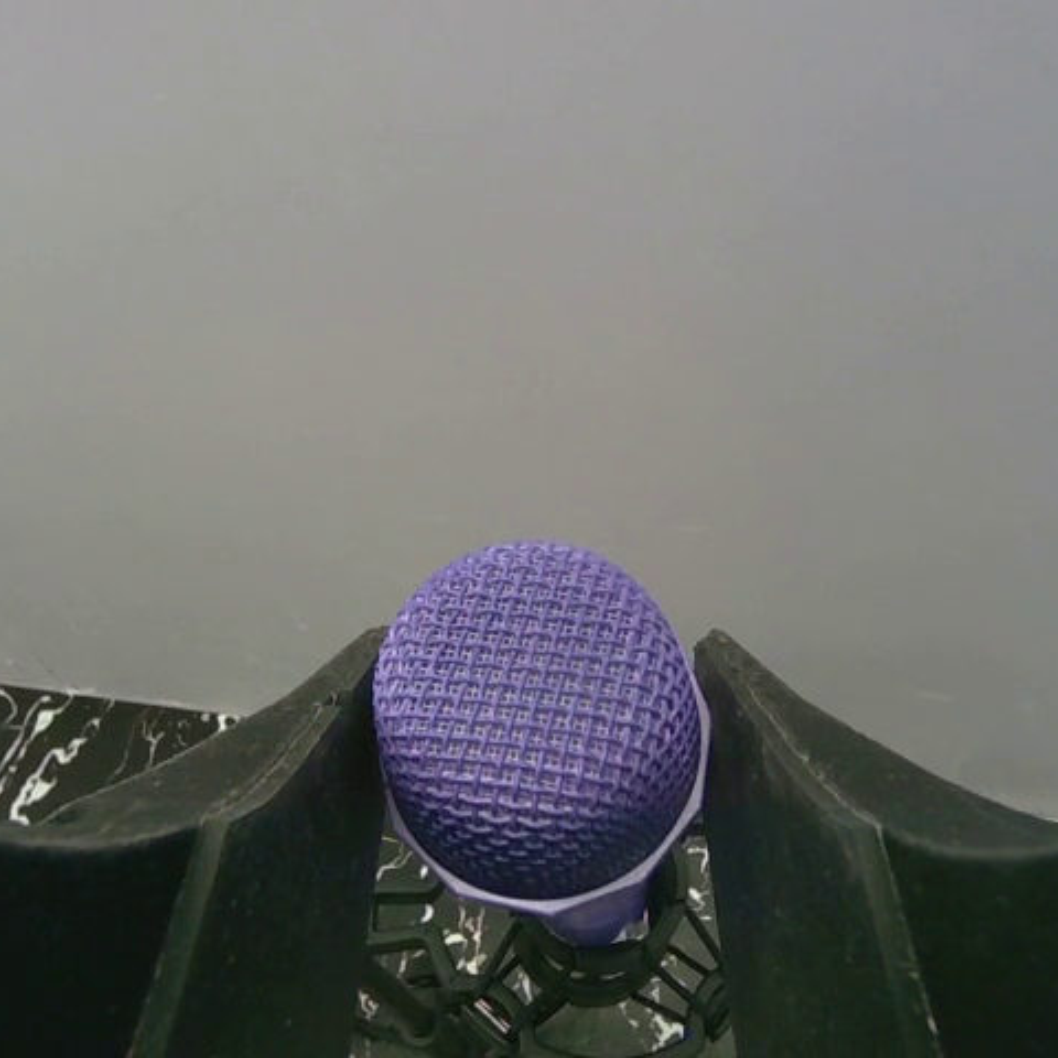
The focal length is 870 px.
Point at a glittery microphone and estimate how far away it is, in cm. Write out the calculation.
Position in the image: (538, 704)
Edges: (470, 898), (608, 563)
Apparent span = √((608 - 470)² + (898 - 563)²) = 362 px
Real span ≈ 4.7 cm
Distance from the camera = focal length × real span / apparent span = 870 × 4.7 / 362 = 11.3 cm
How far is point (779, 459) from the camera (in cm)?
36.6
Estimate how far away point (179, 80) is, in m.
0.29
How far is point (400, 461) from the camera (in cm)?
41.4
